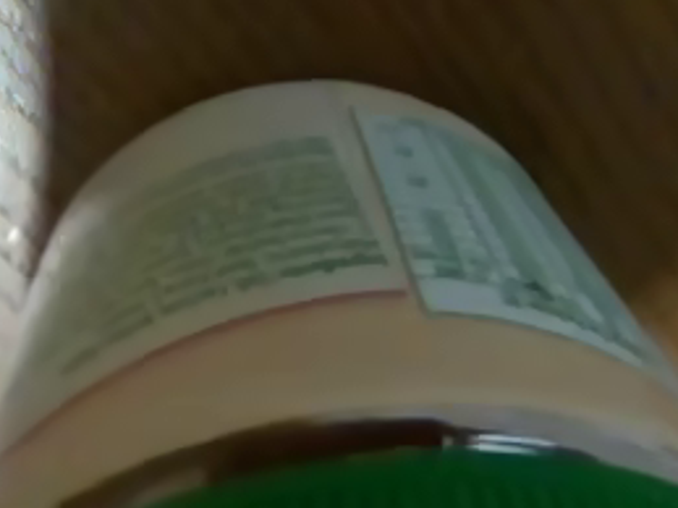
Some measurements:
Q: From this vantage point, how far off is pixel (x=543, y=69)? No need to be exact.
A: 100 mm, roughly.
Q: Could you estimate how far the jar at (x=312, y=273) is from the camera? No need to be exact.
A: About 68 mm.
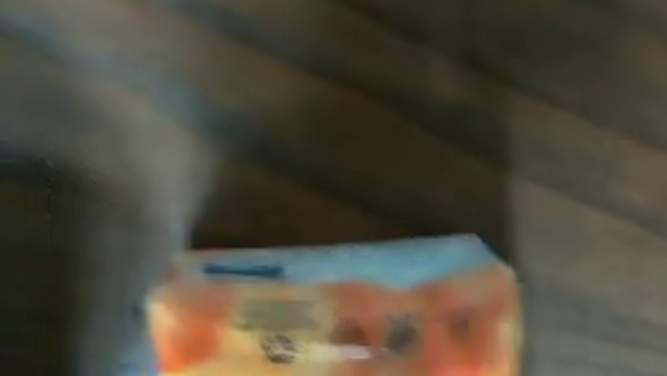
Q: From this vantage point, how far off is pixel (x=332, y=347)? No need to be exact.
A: 113 mm, roughly.
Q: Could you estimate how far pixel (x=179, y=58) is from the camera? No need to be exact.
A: About 137 mm.
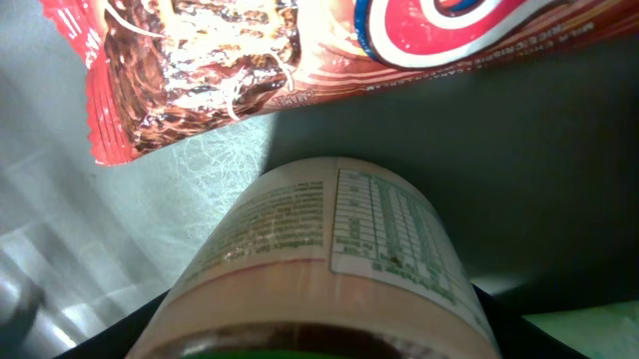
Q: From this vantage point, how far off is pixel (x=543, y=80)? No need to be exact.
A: 77 mm, roughly.
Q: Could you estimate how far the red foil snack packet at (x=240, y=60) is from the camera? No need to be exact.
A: About 68 mm.
